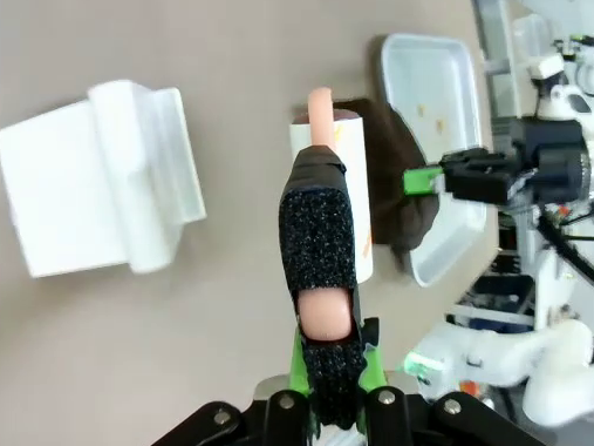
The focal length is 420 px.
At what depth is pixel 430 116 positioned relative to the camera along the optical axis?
64.0 centimetres

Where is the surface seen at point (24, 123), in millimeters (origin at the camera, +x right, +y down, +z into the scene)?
(-172, -61, 225)

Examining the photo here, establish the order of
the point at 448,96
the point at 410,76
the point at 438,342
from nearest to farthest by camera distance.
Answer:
the point at 410,76 → the point at 448,96 → the point at 438,342

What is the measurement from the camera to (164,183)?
0.25 m

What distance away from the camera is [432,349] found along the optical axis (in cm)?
87.1

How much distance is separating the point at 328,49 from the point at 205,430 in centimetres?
44.7

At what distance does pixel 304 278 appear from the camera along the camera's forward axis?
3.97 inches

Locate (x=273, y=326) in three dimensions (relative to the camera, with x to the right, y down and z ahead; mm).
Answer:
(-24, 105, 424)

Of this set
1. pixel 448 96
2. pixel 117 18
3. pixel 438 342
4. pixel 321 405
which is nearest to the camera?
pixel 321 405

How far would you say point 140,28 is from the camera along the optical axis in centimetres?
29.9

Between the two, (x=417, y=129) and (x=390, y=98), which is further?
(x=417, y=129)

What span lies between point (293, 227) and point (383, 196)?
33.6cm

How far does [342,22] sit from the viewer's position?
473 mm

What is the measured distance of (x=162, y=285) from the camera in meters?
0.33

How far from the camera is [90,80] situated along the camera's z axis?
0.28 metres

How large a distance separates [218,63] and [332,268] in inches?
12.14

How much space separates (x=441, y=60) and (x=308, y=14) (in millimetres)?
331

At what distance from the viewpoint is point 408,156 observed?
407 millimetres

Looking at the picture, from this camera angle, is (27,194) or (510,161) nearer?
(27,194)

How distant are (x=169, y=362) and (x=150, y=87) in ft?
0.74

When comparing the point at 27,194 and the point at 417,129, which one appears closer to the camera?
the point at 27,194

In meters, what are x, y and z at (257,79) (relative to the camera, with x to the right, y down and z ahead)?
(-0.038, -0.137, 0.389)

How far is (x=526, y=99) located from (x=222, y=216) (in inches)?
73.24
